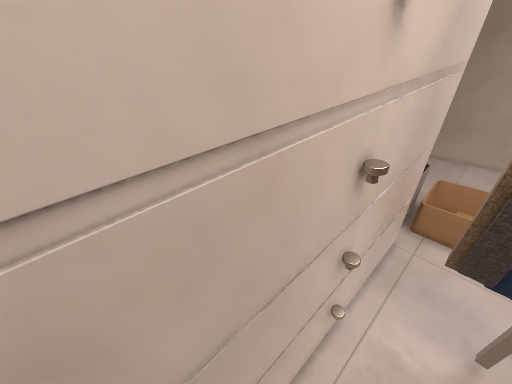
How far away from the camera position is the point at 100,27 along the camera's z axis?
0.114 metres

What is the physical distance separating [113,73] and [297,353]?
0.898 m

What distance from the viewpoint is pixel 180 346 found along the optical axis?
0.265m

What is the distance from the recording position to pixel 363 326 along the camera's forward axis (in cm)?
96.6

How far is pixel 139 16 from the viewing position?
0.405 ft

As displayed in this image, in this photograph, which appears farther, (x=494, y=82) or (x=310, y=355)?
(x=494, y=82)

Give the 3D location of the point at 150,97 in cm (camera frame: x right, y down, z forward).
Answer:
(-7.6, -6.8, 14.2)

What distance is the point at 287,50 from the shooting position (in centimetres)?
20.5

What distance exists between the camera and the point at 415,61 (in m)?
0.439

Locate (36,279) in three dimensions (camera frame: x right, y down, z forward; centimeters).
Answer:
(-15.2, 6.1, 13.7)

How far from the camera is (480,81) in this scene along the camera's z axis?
1.839m

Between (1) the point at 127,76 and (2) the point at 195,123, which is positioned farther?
(2) the point at 195,123

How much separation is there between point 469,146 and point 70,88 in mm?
3068

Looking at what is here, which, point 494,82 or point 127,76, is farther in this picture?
point 494,82

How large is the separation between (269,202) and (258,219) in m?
0.028

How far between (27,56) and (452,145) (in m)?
3.088

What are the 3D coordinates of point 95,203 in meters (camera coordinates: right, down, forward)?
(-0.120, 0.009, 0.148)

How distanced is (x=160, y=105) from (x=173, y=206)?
0.086 meters

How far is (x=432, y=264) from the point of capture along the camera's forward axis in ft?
3.959

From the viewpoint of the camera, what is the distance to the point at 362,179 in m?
0.491

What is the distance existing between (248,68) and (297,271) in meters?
0.406

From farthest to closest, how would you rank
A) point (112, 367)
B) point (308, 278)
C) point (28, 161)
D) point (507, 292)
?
point (507, 292)
point (308, 278)
point (112, 367)
point (28, 161)

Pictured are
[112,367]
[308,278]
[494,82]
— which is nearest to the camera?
[112,367]
